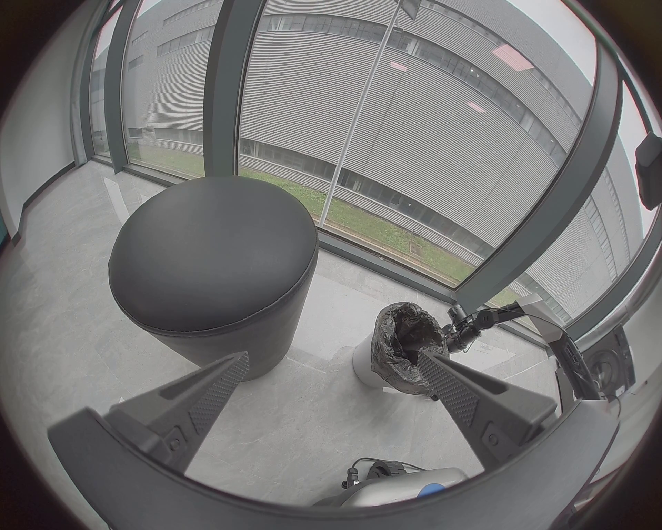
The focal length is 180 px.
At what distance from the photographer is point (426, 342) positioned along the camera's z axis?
1.576ft

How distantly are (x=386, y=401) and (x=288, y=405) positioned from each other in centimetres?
32.7

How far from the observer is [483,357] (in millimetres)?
721

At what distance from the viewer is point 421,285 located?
0.886 m

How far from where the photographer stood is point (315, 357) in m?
0.552

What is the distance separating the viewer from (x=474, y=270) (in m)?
0.811

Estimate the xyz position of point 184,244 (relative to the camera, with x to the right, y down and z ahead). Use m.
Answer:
(-0.170, -0.024, 0.171)

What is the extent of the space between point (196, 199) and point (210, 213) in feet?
0.163

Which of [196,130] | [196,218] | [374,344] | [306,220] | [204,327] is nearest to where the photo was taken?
[204,327]

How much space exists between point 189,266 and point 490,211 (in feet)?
3.209

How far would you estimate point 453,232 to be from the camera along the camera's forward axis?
2.360 feet

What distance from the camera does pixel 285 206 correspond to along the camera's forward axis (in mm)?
278

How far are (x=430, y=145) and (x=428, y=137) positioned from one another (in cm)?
3.1

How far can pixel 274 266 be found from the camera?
0.197m

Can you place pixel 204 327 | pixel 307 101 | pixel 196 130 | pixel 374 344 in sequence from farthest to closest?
pixel 196 130, pixel 307 101, pixel 374 344, pixel 204 327

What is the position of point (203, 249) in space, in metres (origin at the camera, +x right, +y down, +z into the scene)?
(-0.144, -0.018, 0.176)

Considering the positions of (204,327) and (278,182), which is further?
(278,182)

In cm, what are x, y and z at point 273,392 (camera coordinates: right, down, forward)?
(-17.0, 37.5, 44.4)

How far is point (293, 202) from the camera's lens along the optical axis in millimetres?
300

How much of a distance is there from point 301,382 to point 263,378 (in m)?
0.116

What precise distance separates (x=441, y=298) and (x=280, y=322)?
3.210 feet

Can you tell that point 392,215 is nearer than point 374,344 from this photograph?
No
